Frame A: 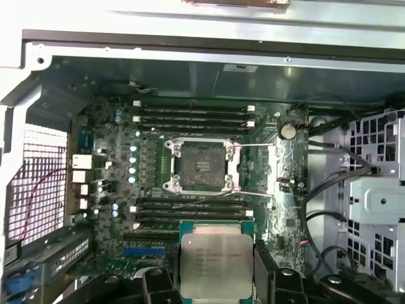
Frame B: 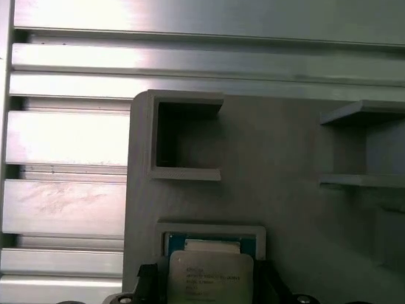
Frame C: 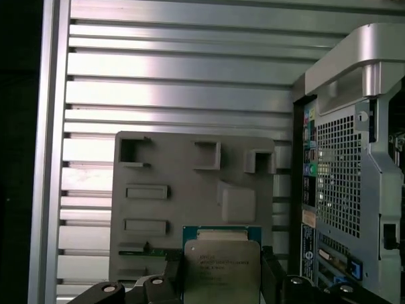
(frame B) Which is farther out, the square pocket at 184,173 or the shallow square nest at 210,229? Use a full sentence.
Comparing the square pocket at 184,173 with the shallow square nest at 210,229, the object at greater depth is the shallow square nest.

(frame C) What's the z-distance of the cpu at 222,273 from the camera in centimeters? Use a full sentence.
The depth at the cpu at 222,273 is 14.6 cm.

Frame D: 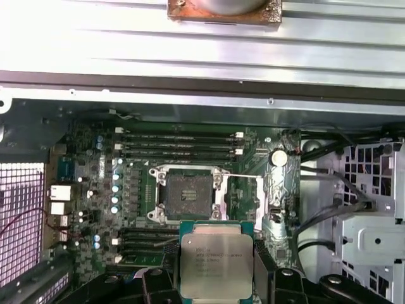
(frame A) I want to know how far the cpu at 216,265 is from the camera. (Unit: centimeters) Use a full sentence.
The distance between the lens and the cpu at 216,265 is 14.7 cm.

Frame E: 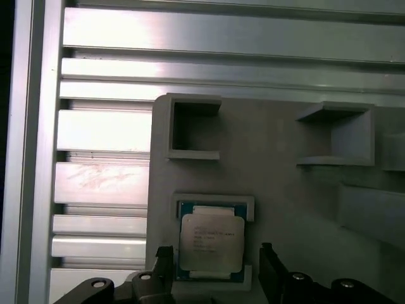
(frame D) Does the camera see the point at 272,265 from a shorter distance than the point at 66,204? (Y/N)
Y

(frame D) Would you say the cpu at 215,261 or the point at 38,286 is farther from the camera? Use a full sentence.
Between the cpu at 215,261 and the point at 38,286, the more distant from the lens is the point at 38,286.

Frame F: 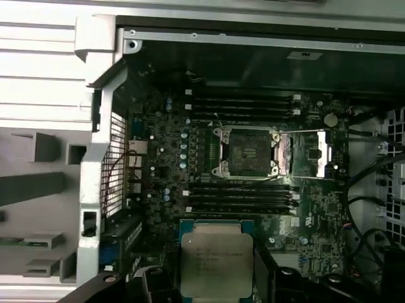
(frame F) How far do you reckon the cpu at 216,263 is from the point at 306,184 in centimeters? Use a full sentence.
Measured point to point, the cpu at 216,263 and the point at 306,184 are 25.0 cm apart.

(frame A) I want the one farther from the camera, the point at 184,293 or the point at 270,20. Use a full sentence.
Seen from the camera, of the point at 184,293 and the point at 270,20 the further one is the point at 270,20.

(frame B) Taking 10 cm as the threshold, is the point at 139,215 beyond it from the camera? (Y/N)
Y

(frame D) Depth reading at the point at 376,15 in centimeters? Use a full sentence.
The depth of the point at 376,15 is 35.7 cm.

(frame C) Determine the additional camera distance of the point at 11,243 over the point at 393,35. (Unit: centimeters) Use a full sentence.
The distance from the camera to the point at 11,243 exceeds that to the point at 393,35 by 96.0 cm.

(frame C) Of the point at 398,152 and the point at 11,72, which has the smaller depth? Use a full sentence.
Depth-wise, of the point at 398,152 and the point at 11,72, the nearer is the point at 398,152.

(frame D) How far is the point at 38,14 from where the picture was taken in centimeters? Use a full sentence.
From the look of it, the point at 38,14 is 34.2 cm from the camera.

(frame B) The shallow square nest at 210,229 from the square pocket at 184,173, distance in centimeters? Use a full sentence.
Taking depth into account, the shallow square nest at 210,229 and the square pocket at 184,173 are 4.0 cm apart.

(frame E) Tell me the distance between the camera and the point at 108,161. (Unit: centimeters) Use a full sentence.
From where the picture was taken, the point at 108,161 is about 19.1 cm away.

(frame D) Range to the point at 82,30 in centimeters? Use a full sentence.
The distance between the camera and the point at 82,30 comes out to 34.4 cm.

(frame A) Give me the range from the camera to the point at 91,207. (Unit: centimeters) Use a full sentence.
The point at 91,207 lies at roughly 32.8 cm from the camera.

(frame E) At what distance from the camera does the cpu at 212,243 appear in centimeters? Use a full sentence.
The z-distance from the camera to the cpu at 212,243 is 16.8 cm.

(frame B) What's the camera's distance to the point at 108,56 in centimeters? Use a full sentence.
Seen from the camera, the point at 108,56 lies at a depth of 17.1 cm.

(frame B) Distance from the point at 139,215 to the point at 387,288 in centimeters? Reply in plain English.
Straight-line distance, the point at 387,288 to the point at 139,215: 14.6 cm.

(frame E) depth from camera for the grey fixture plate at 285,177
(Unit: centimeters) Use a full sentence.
From the look of it, the grey fixture plate at 285,177 is 18.7 cm from the camera.

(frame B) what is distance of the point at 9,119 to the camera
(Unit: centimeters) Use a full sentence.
The estimated depth of the point at 9,119 from the camera is 16.5 cm.

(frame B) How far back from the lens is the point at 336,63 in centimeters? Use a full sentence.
From the lens, the point at 336,63 is about 18.0 cm away.

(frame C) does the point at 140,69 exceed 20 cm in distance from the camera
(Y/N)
Y

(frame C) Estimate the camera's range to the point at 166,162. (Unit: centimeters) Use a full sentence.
Looking through the camera, the point at 166,162 is about 36.2 cm away.

